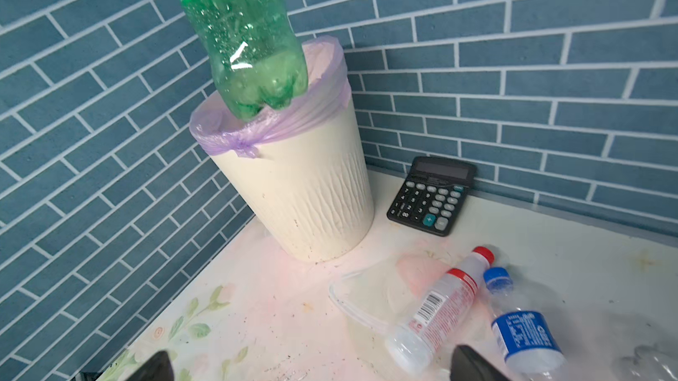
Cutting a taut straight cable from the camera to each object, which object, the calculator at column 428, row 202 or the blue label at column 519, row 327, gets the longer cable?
The calculator.
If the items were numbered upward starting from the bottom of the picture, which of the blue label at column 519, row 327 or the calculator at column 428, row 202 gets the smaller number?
The blue label.
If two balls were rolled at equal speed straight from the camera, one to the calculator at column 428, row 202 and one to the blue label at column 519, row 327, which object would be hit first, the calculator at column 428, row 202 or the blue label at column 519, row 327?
The blue label.
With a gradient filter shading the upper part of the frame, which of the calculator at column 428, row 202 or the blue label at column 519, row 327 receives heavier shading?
The calculator.
